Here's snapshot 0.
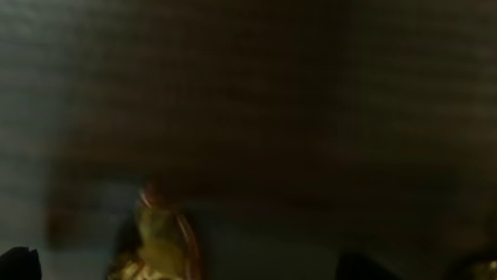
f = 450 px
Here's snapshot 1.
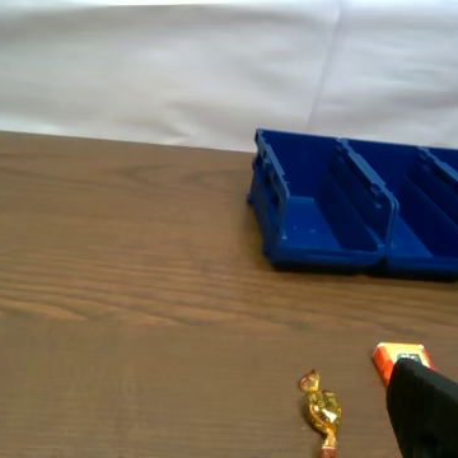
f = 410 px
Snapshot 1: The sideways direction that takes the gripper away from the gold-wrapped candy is left.
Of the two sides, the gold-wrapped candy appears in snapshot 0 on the left.
